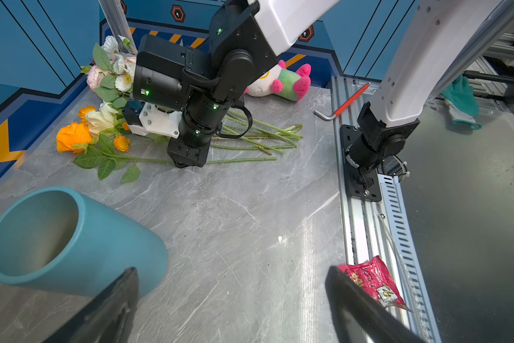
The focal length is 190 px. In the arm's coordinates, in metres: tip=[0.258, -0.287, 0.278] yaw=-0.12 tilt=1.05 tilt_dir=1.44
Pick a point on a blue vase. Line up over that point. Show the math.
Blue vase: pixel (65, 260)
Where the gripper would land: (228, 297)
Offset right in the picture ≈ -0.124 m
Offset up in the picture ≈ 0.018 m
Picture right, in the arm's axes = (cos(yaw), sin(yaw)) = (cos(-0.12), sin(-0.12)) = (0.993, -0.120)
Picture up, in the arm's axes = (-sin(yaw), cos(yaw)) = (0.120, 0.993)
Move = offset right · picture right + offset up · picture up = -0.124 · (0.993, -0.120) + 0.018 · (0.120, 0.993) = (-0.121, 0.033) m
New position = tip + move = (0.258, -0.287) + (-0.121, 0.033) = (0.137, -0.254) m
Distance to move = √((-0.121)² + 0.033²) = 0.125 m
Lined up already (within 0.02 m)? 0.125 ≥ 0.02, so no
